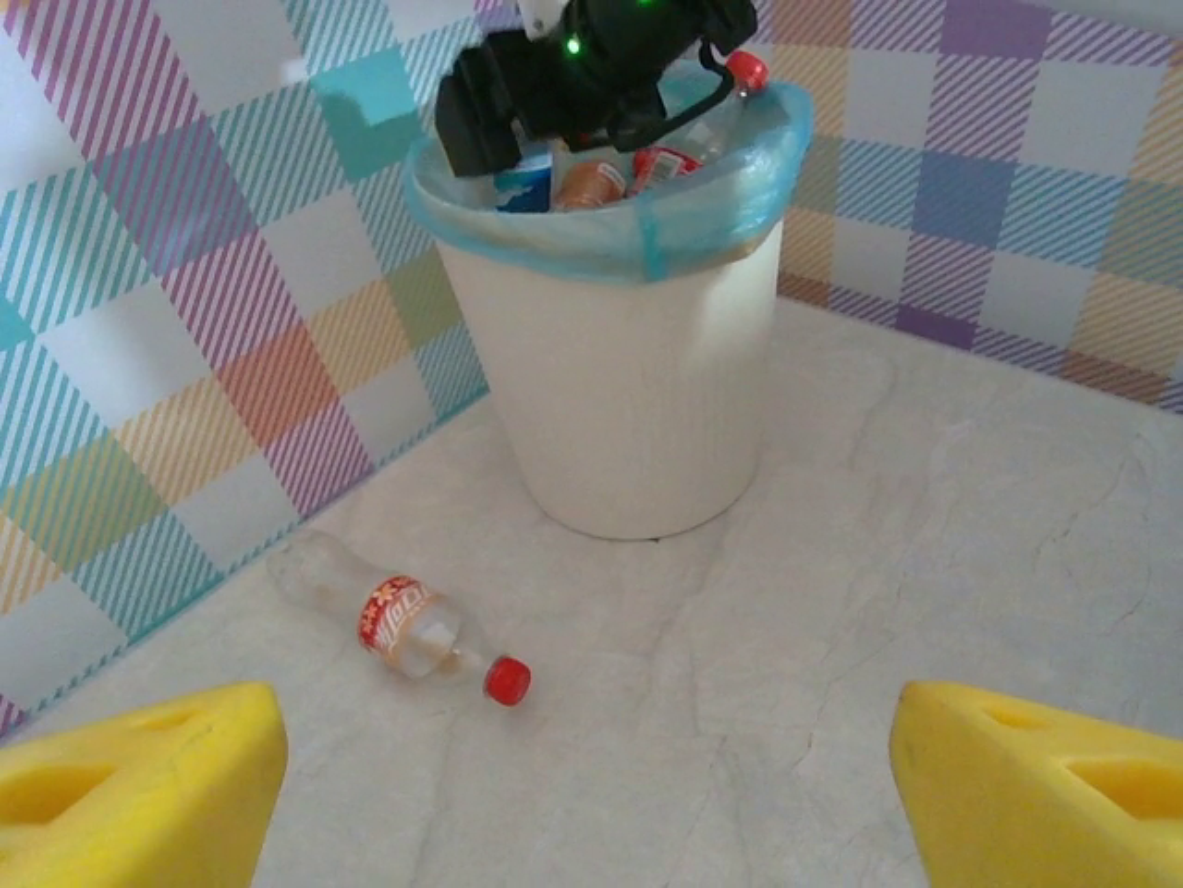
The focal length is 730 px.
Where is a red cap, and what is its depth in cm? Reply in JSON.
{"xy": [507, 683], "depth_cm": 48.4}
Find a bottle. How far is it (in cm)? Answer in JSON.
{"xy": [416, 628], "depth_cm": 51.1}
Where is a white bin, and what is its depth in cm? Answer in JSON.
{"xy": [625, 389], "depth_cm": 49.1}
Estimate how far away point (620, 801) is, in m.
0.454
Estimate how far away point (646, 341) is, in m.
0.461
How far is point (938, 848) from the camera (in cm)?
8.3
